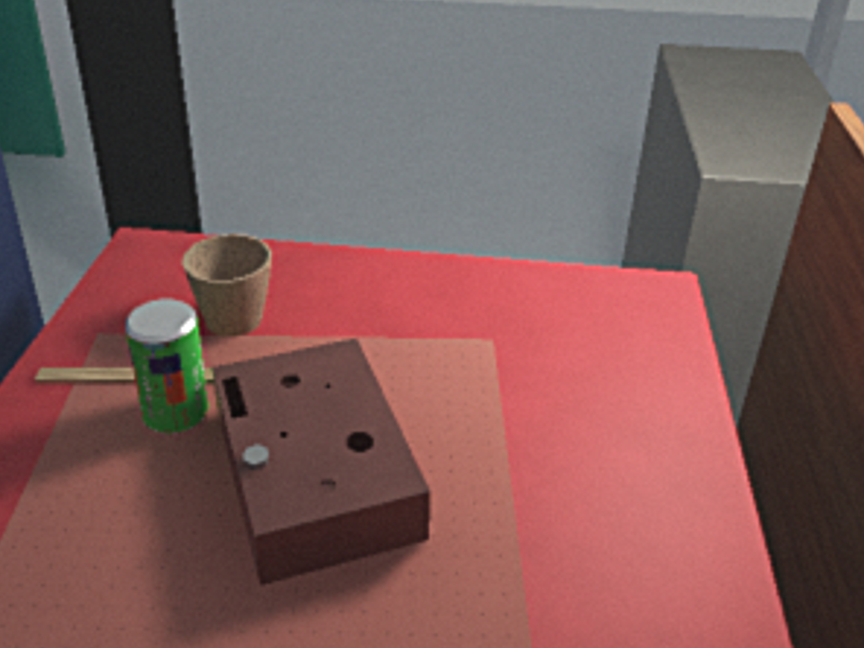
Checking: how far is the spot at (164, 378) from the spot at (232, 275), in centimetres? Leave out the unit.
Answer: 23.0
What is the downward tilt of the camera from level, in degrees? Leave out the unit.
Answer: 37
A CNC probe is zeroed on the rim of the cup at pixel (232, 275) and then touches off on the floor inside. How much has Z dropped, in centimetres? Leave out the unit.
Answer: 8.5
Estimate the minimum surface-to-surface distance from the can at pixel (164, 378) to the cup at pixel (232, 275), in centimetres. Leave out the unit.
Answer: 7.9
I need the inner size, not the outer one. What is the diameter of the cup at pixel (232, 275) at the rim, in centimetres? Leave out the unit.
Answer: 9.1
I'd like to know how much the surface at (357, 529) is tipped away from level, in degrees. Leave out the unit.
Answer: 90
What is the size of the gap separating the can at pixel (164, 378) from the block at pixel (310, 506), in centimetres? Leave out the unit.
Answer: 0.9
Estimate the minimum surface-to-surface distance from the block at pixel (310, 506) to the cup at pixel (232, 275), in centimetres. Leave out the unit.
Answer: 10.3
